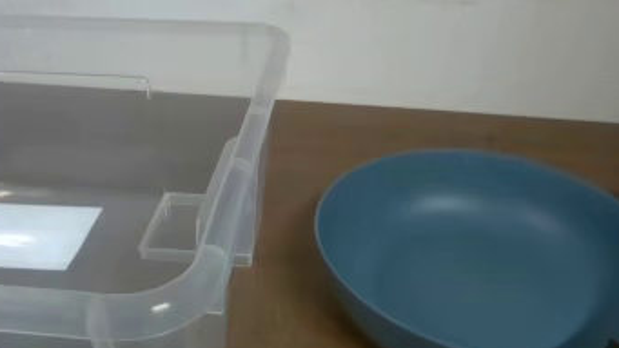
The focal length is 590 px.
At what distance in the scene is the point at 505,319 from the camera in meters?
0.35

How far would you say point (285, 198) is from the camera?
0.46 m

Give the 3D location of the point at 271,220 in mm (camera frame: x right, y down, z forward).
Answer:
(-28, 34, 431)

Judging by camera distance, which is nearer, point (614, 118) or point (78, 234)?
point (78, 234)

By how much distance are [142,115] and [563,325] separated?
30.4cm

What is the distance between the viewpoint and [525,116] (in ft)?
2.00

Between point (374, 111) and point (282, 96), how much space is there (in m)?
0.10

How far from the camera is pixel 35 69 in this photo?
40.5cm

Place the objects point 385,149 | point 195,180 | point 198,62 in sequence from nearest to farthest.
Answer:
point 198,62
point 195,180
point 385,149

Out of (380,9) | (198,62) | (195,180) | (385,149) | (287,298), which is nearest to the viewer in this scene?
(287,298)

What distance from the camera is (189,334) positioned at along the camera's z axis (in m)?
0.17

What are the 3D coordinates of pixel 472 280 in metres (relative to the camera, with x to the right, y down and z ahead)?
(0.103, 0.067, 0.378)

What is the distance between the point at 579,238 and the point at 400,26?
28.8cm

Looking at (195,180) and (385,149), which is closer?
(195,180)

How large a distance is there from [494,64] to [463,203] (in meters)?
0.23

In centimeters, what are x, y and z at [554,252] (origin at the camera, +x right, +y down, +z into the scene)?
(16.1, 5.2, 39.3)

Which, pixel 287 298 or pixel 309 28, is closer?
pixel 287 298

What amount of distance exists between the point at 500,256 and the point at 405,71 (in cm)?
26.8

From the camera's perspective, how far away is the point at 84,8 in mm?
608

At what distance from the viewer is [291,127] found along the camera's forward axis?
57.0 cm

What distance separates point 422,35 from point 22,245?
1.345ft

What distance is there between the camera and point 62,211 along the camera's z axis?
0.42m

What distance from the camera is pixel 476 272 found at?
38.3 centimetres
